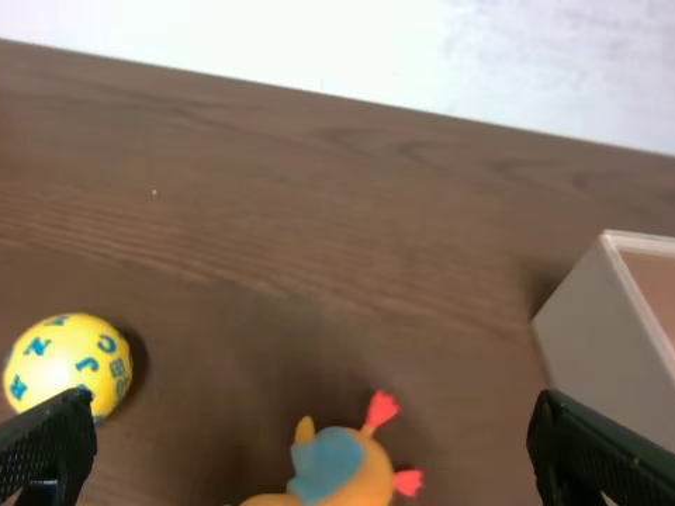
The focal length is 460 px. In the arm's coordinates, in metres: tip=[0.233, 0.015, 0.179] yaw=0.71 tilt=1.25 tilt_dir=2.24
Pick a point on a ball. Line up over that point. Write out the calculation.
Ball: pixel (68, 364)
Where the gripper would land: below the picture
Error right in the picture ≈ -0.108 m
Error up in the picture ≈ 0.083 m
Picture right, in the arm's axes = (cos(yaw), sin(yaw)) = (cos(0.71), sin(0.71)) = (0.758, 0.652)
Picture up, in the arm's axes = (-sin(yaw), cos(yaw)) = (-0.652, 0.758)
Move = error right × picture right + error up × picture up = -0.108 × (0.758, 0.652) + 0.083 × (-0.652, 0.758) = (-0.136, -0.008) m
New position = tip + move = (0.233, 0.015) + (-0.136, -0.008) = (0.097, 0.007) m
Distance to move = √((-0.136)² + (-0.008)²) = 0.136 m
Already lined up (within 0.02 m)? 0.136 ≥ 0.02, so no
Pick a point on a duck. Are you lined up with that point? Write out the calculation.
Duck: pixel (335, 461)
Where the gripper would land: below the picture
Error right in the picture ≈ 0.031 m
Error up in the picture ≈ 0.044 m
Picture right, in the arm's axes = (cos(yaw), sin(yaw)) = (cos(0.71), sin(0.71)) = (0.758, 0.652)
Picture up, in the arm's axes = (-sin(yaw), cos(yaw)) = (-0.652, 0.758)
Move = error right × picture right + error up × picture up = 0.031 × (0.758, 0.652) + 0.044 × (-0.652, 0.758) = (-0.005, 0.054) m
New position = tip + move = (0.233, 0.015) + (-0.005, 0.054) = (0.228, 0.069) m
Distance to move = √((-0.005)² + 0.054²) = 0.054 m
Lined up (within 0.02 m)? 0.054 ≥ 0.02, so no
